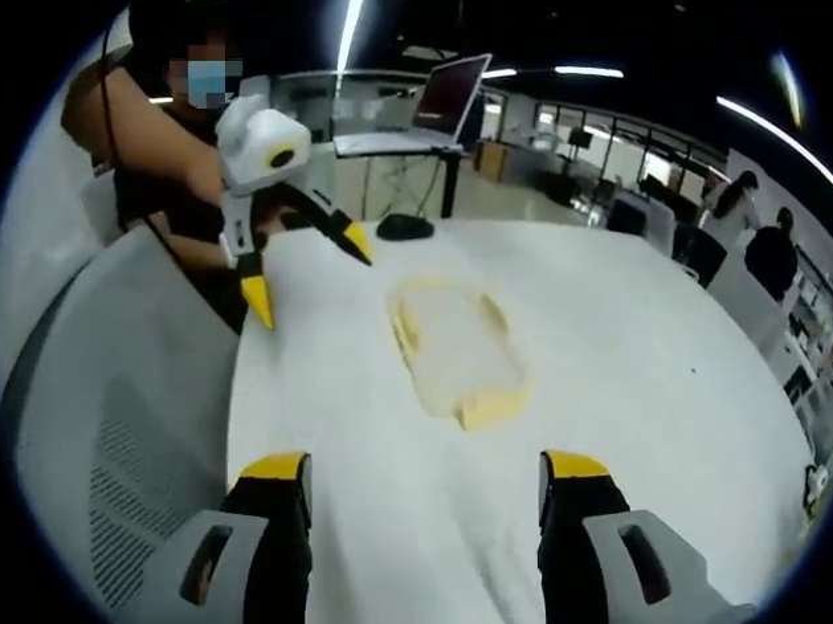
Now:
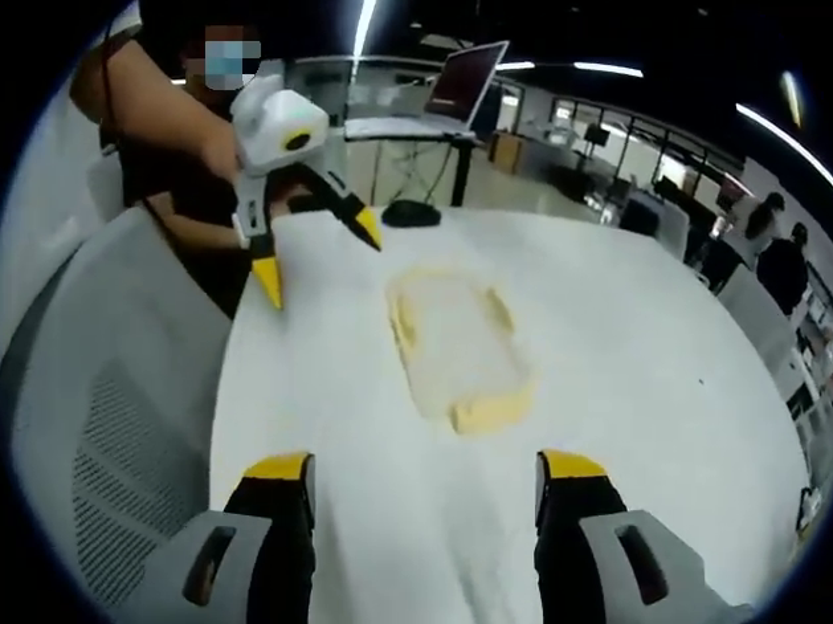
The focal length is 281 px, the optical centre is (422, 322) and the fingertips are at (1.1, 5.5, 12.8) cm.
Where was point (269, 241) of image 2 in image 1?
[257, 260]
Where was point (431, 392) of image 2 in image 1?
[435, 393]
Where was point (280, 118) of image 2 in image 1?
[263, 136]
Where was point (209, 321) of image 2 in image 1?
[216, 336]
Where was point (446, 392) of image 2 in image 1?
[450, 393]
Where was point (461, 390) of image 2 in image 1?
[463, 390]
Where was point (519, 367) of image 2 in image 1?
[516, 367]
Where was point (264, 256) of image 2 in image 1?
[252, 274]
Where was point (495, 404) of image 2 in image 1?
[496, 402]
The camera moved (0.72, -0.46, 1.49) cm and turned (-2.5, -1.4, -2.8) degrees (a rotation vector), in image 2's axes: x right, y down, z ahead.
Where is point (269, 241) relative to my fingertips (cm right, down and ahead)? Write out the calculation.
Match in image 1: (257, 260)
Lens distortion: too large to triangulate
Depth ≈ 21.5 cm
Right of the camera ≈ -13.6 cm
Down from the camera ≈ -7.1 cm
From the fingertips = (right, down, depth) − fingertips = (-13.6, -7.1, 21.5) − (1.1, 5.5, 12.8) = (-14.7, -12.6, 8.7) cm
Would closing now pinch that exact spot? no
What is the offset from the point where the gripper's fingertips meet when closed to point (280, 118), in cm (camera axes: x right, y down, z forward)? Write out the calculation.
Match in image 1: (263, 136)
Lens distortion: too large to triangulate
Depth ≈ 15.1 cm
Right of the camera ≈ -10.9 cm
Down from the camera ≈ -15.5 cm
From the fingertips = (right, down, depth) − fingertips = (-10.9, -15.5, 15.1) − (1.1, 5.5, 12.8) = (-12.0, -21.0, 2.3) cm
Would closing now pinch that exact spot? no
